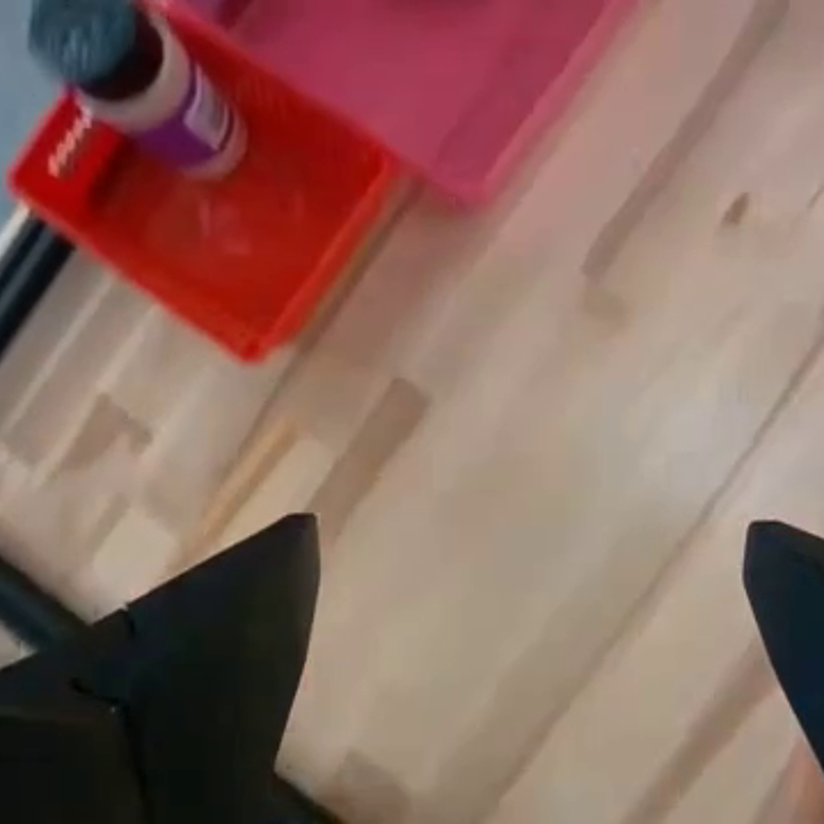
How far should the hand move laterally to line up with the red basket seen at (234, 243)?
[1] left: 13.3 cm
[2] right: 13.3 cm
[1]
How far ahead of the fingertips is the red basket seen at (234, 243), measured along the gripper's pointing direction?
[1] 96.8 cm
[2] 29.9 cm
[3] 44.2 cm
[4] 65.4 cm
[2]
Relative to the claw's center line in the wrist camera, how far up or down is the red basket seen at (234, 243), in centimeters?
up: 0.9 cm
